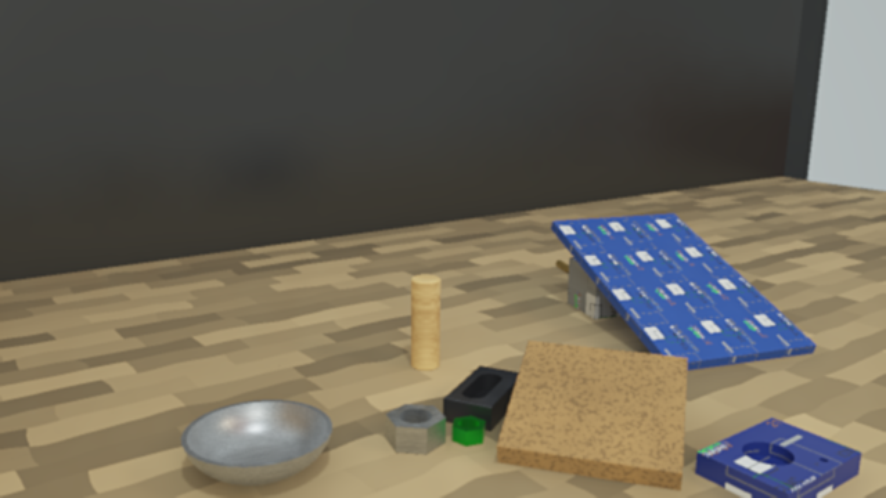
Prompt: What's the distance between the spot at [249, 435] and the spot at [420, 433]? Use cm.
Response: 10

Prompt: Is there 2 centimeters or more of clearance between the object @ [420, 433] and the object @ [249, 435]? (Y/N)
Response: Y

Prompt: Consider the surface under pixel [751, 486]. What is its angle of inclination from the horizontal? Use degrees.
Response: 89

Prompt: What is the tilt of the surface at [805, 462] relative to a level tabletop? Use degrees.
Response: 0

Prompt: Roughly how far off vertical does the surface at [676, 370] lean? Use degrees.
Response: 71

